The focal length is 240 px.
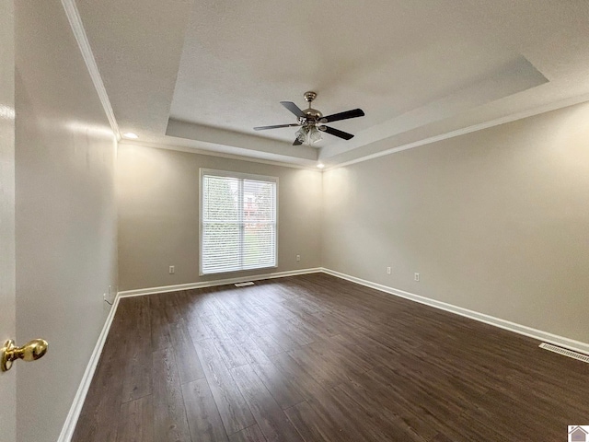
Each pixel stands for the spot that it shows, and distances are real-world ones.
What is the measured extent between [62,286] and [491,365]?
3.34m

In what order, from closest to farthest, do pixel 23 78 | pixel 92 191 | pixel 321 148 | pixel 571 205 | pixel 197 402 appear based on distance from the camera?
pixel 23 78, pixel 197 402, pixel 92 191, pixel 571 205, pixel 321 148

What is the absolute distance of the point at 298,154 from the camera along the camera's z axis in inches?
195

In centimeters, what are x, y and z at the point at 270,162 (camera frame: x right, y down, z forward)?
(-52, -124, 517)

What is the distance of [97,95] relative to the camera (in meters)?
2.28

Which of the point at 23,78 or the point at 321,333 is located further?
the point at 321,333

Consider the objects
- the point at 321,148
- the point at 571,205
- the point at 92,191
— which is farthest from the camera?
the point at 321,148

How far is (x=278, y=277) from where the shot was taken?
5320 millimetres

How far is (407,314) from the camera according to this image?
11.0 ft

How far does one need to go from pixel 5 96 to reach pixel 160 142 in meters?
3.84

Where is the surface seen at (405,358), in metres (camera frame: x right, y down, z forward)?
(1.04, 1.29, 2.29)

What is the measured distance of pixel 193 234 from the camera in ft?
14.7

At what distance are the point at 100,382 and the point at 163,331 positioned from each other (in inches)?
34.5

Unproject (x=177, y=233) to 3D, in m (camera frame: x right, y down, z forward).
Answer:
(-2.08, 0.22, 4.33)

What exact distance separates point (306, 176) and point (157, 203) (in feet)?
10.3

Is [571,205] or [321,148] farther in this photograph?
[321,148]

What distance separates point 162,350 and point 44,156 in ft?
6.44

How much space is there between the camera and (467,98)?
8.95ft

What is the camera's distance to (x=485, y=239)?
3145 millimetres

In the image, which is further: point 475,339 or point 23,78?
point 475,339

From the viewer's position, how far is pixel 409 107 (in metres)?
3.25

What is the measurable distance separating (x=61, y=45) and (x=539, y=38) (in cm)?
318

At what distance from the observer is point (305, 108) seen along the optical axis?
132 inches
